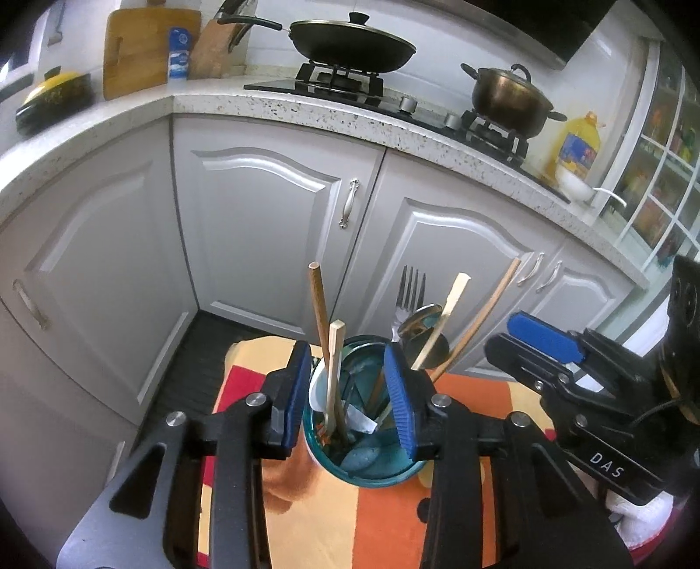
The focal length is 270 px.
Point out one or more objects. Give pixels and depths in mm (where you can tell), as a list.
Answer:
- fork (410, 285)
- wok (350, 42)
- speckled counter (306, 109): 363 mm
- spoon (422, 319): 173 mm
- orange patterned cloth (332, 516): 216 mm
- pale chopstick (335, 363): 156 mm

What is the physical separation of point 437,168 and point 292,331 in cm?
63.1

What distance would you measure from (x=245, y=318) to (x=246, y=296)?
10.6cm

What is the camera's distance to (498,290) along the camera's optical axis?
170mm

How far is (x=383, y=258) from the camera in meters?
0.58

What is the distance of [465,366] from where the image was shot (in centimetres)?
84.9

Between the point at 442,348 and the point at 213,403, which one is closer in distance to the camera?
the point at 442,348

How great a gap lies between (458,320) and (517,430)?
677mm

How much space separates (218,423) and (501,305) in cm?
71.6

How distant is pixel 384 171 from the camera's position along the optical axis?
0.45 metres

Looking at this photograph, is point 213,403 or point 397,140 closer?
point 397,140

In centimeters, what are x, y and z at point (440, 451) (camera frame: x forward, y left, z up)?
(6.3, -2.7, -4.7)

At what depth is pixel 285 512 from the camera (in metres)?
0.21

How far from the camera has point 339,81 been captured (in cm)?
52.6

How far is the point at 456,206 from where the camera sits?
1.542 ft

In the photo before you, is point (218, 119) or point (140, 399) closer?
point (218, 119)

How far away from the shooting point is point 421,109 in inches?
25.94

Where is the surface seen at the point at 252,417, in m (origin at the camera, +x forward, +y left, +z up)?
(0.071, 0.028, -0.039)
